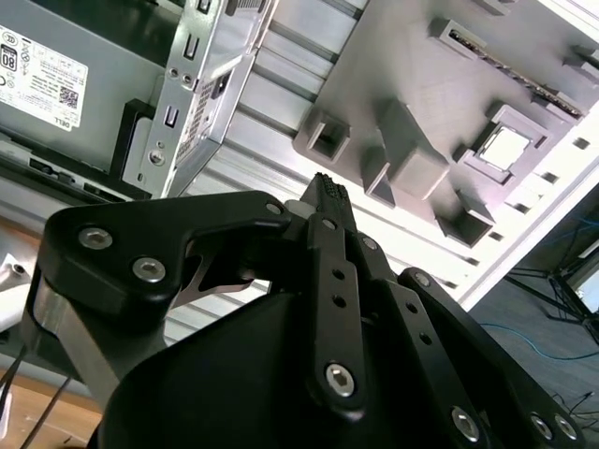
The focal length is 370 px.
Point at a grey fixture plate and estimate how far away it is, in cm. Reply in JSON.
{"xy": [391, 58], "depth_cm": 32.1}
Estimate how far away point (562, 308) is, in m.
1.166
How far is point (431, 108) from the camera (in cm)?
33.9
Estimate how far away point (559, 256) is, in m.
1.371
